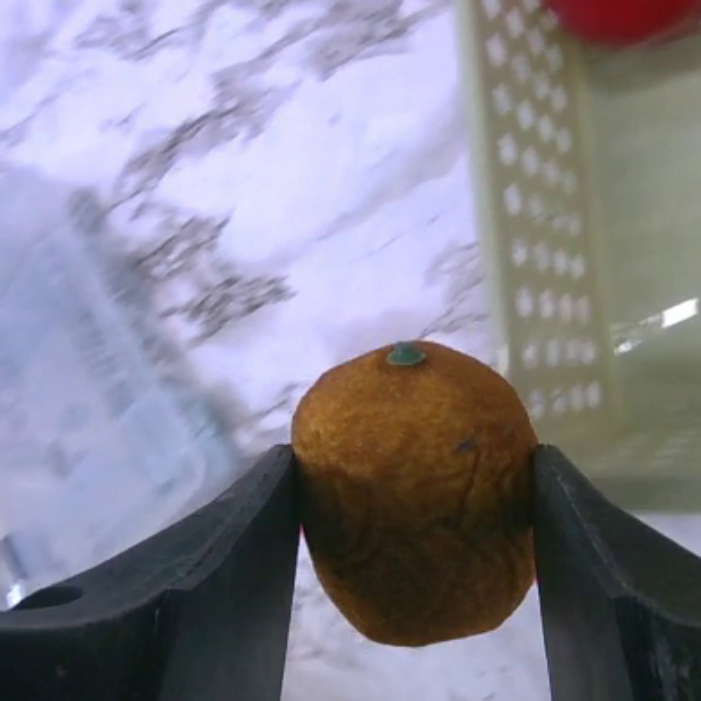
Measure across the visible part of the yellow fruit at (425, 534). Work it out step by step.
Actual size ≈ 5.7 cm
Edge pixels: (403, 344), (438, 640)
Size in pixels = √((438 - 403)² + (640 - 344)²) = 298 px
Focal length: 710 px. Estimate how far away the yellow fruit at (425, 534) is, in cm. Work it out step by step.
Distance from the camera = focal length × actual size / size in pixels = 710 × 5.7 / 298 = 13.6 cm
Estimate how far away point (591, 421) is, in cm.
24.0
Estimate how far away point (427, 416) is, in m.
0.128
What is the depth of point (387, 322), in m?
0.310
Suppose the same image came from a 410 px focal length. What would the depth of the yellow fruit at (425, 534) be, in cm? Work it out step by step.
Distance from the camera = focal length × actual size / size in pixels = 410 × 5.7 / 298 = 7.8 cm
